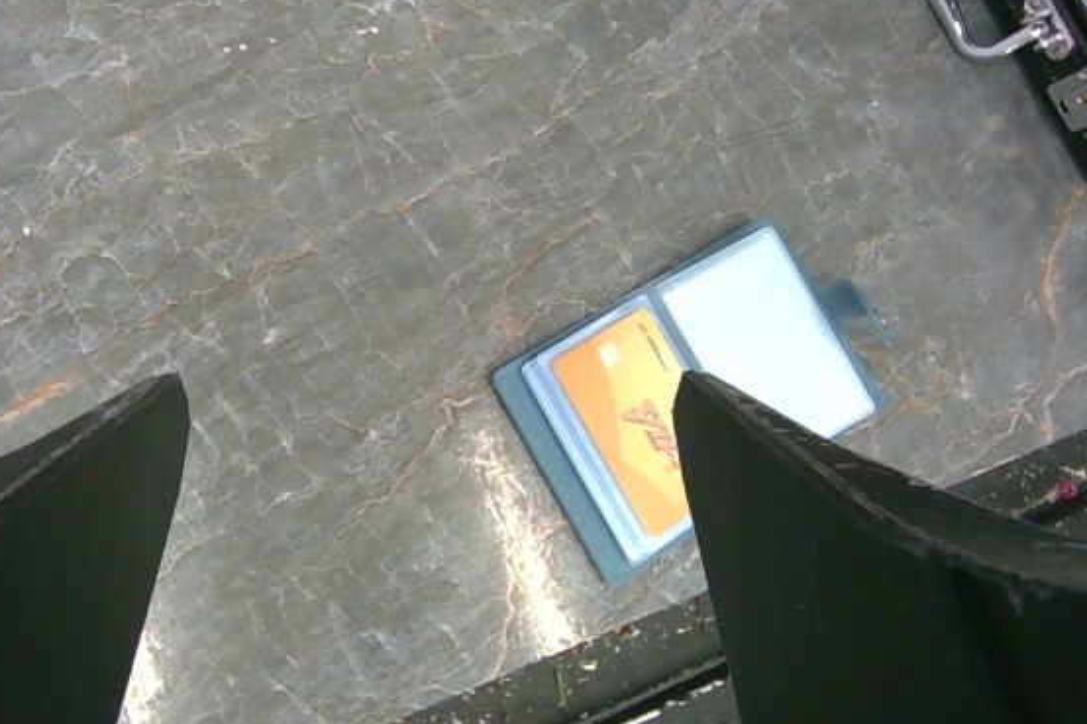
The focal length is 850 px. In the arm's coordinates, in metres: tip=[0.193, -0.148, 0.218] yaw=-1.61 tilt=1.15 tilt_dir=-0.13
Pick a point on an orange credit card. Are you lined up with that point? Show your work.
Orange credit card: at (621, 367)
Spot straight below the gripper: (333, 467)
Gap right in the image ≈ 0.122 m
Gap up in the image ≈ 0.043 m
Image right, in the arm's axes = (cos(yaw), sin(yaw)) = (cos(-1.61), sin(-1.61)) = (-0.039, -0.999)
Image up, in the arm's axes = (-sin(yaw), cos(yaw)) = (0.999, -0.039)
Move = gap right × image right + gap up × image up = 0.122 × (-0.039, -0.999) + 0.043 × (0.999, -0.039) = (0.038, -0.124) m
Goal = tip + move = (0.193, -0.148) + (0.038, -0.124) = (0.231, -0.272) m
Length of the move = √(0.038² + (-0.124)²) = 0.130 m
Lined up (within 0.02 m)? 0.130 ≥ 0.02, so no
